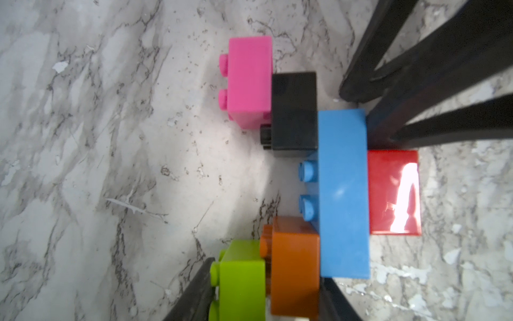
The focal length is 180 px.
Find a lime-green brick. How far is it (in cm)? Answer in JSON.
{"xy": [237, 273], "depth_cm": 7.5}
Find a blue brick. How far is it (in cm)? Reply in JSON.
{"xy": [337, 187], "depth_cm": 7.5}
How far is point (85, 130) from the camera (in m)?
0.129
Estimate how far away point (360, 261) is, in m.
0.071
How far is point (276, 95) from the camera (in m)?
0.082
